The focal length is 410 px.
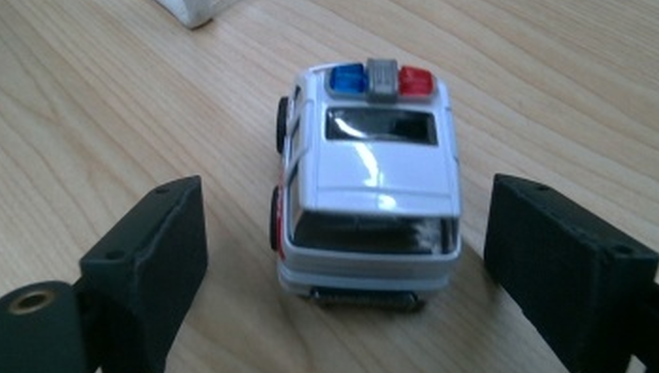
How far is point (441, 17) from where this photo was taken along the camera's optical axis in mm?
150

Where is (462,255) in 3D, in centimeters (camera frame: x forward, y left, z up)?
(10.9, -3.4, -1.8)

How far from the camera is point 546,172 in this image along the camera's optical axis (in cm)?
12.2

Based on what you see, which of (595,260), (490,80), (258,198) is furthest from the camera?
(490,80)

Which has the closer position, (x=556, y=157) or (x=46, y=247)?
(x=46, y=247)

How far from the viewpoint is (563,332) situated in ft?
0.229

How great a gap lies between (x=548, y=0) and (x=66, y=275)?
18.6cm

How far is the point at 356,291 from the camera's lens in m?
0.093

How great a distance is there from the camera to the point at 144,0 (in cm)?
14.5

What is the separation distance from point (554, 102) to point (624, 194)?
3.5cm

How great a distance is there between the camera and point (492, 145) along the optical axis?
125 millimetres

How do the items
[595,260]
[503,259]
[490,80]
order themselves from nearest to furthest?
[595,260]
[503,259]
[490,80]

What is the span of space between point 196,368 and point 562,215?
8.1 centimetres

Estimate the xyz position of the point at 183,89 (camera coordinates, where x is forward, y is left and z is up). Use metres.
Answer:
(0.128, 0.047, 0.031)

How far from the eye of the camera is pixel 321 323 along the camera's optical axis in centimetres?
9.9

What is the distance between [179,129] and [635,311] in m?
0.113

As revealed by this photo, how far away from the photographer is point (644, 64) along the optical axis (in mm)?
145

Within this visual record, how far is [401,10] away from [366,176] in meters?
0.096

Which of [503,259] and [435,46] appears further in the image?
[435,46]

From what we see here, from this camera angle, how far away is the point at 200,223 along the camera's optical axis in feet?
0.274

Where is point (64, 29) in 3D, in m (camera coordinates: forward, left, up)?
(0.136, 0.093, 0.055)

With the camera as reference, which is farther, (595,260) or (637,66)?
(637,66)

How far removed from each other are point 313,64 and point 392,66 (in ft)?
0.186
